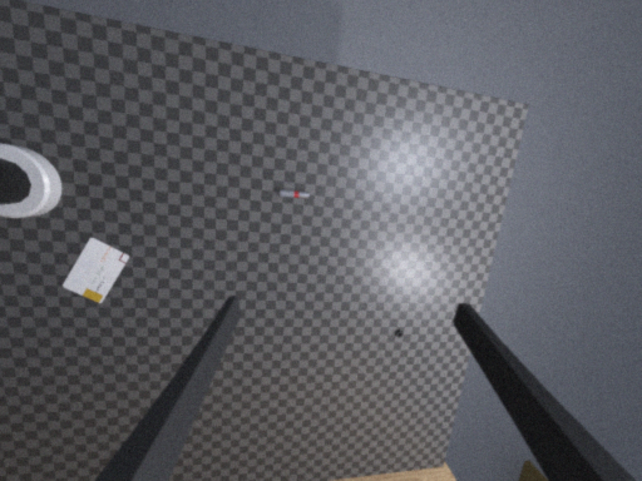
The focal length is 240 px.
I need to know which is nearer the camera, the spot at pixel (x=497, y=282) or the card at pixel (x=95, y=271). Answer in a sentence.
The card at pixel (x=95, y=271) is in front.

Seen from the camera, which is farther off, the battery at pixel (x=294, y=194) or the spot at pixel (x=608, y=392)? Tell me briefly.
The spot at pixel (x=608, y=392), by depth.

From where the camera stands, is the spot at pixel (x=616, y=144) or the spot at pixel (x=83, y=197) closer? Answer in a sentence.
The spot at pixel (x=83, y=197) is the nearer one.

